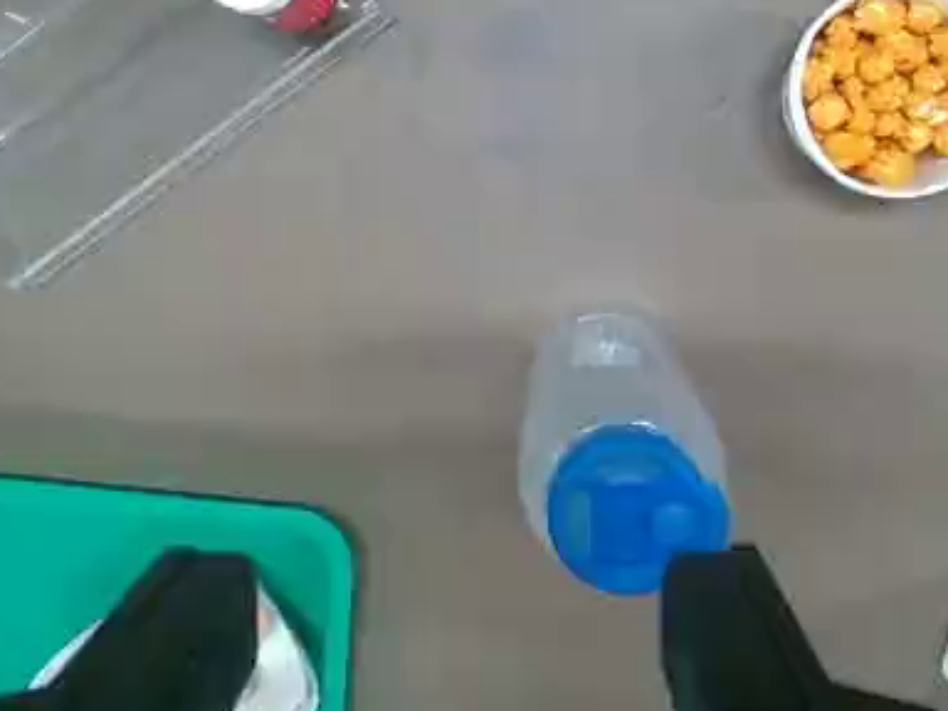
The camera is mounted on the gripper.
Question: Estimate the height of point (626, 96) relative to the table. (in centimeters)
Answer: 0.0 cm

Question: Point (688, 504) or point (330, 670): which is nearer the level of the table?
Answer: Point (330, 670)

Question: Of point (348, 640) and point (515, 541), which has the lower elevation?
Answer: Point (515, 541)

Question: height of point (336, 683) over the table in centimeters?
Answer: 2.6 cm

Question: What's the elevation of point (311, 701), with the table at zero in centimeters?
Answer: 3.5 cm

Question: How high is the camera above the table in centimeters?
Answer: 59.1 cm

